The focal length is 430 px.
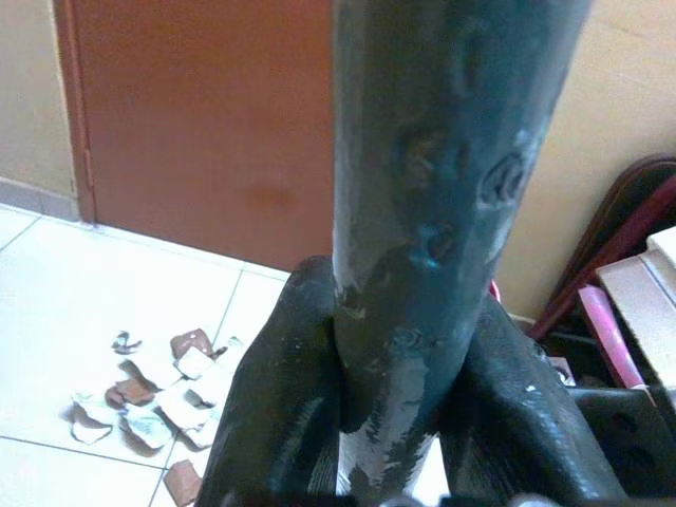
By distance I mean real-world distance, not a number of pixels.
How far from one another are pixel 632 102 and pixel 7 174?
58.17 inches

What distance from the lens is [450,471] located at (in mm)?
70

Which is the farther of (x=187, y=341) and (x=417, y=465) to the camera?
(x=187, y=341)

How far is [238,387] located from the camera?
2.38 inches

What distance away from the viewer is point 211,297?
1.09 meters

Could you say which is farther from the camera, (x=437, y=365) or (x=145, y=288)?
(x=145, y=288)

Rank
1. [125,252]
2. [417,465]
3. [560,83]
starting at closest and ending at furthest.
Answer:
[560,83] < [417,465] < [125,252]

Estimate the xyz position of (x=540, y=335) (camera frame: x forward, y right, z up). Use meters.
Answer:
(1.176, 0.547, -0.220)

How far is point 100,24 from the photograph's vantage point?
868mm

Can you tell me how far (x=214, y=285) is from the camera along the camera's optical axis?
1121mm

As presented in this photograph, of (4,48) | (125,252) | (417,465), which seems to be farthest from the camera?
(125,252)

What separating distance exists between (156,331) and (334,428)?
1015 millimetres

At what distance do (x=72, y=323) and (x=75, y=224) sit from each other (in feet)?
1.12

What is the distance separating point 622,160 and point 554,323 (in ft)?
1.45

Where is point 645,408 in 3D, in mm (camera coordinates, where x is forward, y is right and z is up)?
(131, 93, -47)

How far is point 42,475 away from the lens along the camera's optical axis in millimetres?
724

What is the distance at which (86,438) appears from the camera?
0.78 meters

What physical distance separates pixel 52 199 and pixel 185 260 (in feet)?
1.23

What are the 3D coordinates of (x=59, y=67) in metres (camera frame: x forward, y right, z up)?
(0.918, -0.609, 0.409)

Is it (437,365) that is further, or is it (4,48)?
(4,48)

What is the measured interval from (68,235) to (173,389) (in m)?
0.55

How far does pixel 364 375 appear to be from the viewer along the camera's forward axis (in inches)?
2.48

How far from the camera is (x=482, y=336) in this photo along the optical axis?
66 millimetres
